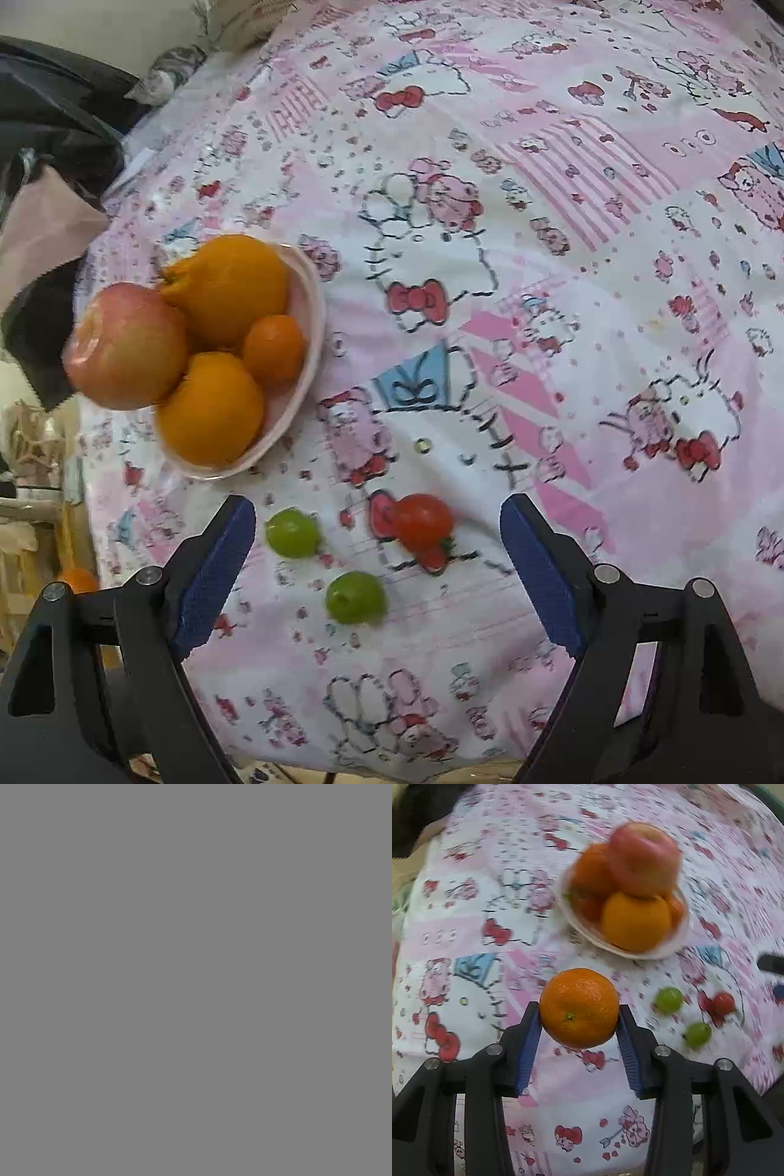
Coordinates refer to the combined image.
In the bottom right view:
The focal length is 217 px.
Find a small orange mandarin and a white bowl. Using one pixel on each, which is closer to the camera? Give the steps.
Small orange mandarin: pixel (579, 1007), depth ≈ 10.1 cm
White bowl: pixel (678, 939), depth ≈ 26.7 cm
Depths: 10.1 < 26.7
Closer to the camera: small orange mandarin
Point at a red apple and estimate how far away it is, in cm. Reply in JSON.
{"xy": [643, 859], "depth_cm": 17.2}
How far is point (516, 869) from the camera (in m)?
0.30
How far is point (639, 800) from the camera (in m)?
0.47
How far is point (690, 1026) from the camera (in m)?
0.22
